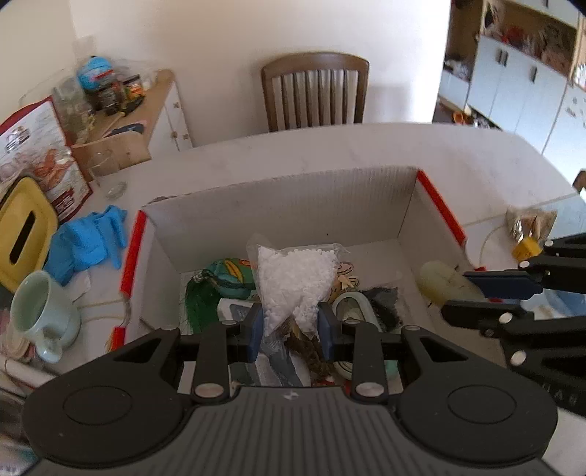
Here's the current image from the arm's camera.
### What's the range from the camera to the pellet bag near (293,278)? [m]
I'd say 0.151m.

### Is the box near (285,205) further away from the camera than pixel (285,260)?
yes

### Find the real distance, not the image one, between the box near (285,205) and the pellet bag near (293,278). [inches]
Roughly 5.0in.

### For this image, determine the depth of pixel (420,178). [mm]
About 244mm from the camera.

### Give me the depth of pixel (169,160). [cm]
It's roughly 47.6cm from the lens.

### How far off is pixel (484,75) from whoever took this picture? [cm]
I'd say 167.7cm.

